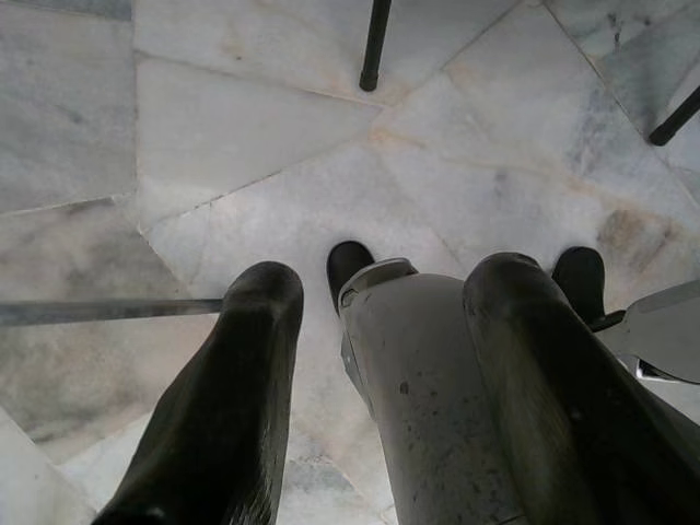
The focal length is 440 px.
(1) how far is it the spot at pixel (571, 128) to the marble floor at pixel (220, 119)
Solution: 47.3 cm
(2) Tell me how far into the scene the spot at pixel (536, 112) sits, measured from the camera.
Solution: 58.7 cm
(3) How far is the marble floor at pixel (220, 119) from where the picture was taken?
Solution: 56.7 cm
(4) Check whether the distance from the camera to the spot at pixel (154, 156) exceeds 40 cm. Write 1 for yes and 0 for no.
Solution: 1
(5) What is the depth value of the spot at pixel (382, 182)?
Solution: 58.3 cm
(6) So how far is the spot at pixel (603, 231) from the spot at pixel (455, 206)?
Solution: 21.1 cm
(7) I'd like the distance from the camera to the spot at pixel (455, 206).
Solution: 59.0 cm
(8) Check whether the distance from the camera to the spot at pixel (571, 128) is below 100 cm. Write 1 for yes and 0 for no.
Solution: 1
